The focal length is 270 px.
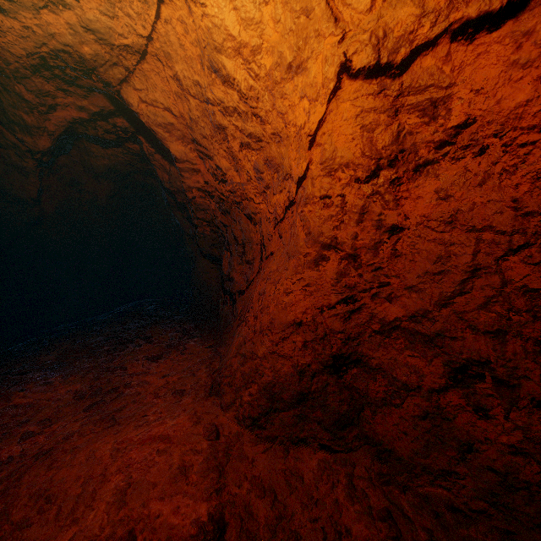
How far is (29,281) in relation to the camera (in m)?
5.25

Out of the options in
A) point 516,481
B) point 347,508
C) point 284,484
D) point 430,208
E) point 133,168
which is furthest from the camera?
point 133,168

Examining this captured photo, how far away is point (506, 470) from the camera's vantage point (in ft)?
4.13

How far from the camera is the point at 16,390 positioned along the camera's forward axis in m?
2.87

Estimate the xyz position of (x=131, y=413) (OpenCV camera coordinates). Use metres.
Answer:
(-1.19, 1.22, 2.31)

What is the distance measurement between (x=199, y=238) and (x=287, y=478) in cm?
415

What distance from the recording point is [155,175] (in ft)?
18.7

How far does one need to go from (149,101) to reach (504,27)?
4.16 metres

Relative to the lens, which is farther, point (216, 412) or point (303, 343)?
point (216, 412)

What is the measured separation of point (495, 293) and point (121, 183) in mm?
6491

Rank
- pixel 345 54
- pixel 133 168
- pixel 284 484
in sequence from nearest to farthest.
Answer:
pixel 284 484 → pixel 345 54 → pixel 133 168

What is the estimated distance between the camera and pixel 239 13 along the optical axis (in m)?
2.53

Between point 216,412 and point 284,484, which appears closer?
point 284,484

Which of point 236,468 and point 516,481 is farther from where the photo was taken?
point 236,468

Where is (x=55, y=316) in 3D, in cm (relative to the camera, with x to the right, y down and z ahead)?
(-433, 93, 544)

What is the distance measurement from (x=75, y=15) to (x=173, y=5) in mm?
1273

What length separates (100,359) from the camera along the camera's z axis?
3.55m

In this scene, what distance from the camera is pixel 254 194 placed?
3.60 m

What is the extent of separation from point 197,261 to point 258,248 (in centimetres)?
222

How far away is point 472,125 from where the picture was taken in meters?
1.48

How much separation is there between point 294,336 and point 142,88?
415cm

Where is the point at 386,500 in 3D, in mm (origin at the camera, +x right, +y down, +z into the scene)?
(626, 1242, 1458)

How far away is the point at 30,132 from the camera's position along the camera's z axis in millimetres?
4289
